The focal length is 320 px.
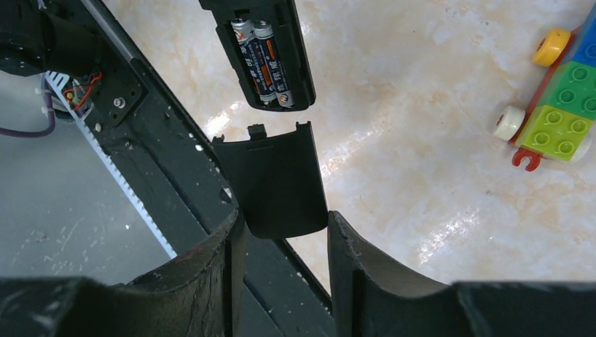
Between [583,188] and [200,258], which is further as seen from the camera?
[583,188]

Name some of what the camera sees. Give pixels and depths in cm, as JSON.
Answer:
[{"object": "toy-brick train", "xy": [559, 91], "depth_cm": 22.0}, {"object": "small black cover", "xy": [275, 183], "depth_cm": 12.8}, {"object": "remote control", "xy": [260, 40], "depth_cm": 13.4}, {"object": "batteries", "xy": [269, 61], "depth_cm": 14.1}]

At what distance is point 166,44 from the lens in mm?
375

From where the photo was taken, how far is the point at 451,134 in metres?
0.287

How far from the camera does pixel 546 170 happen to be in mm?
266

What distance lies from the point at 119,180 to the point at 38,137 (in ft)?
0.505

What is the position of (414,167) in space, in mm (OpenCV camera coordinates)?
(110, -1, 299)

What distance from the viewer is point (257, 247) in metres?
0.354

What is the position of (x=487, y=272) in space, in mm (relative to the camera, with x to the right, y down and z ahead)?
(174, 96, 286)

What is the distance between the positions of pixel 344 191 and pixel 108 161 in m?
0.312

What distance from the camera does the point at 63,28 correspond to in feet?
1.135

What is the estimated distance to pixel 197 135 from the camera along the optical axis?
0.376 metres

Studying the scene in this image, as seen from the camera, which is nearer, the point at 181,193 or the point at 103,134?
the point at 181,193

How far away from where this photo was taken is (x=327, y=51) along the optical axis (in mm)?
317

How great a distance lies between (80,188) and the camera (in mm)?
429

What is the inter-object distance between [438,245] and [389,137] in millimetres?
113

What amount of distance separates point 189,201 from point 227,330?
0.311m

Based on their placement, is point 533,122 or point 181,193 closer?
point 533,122
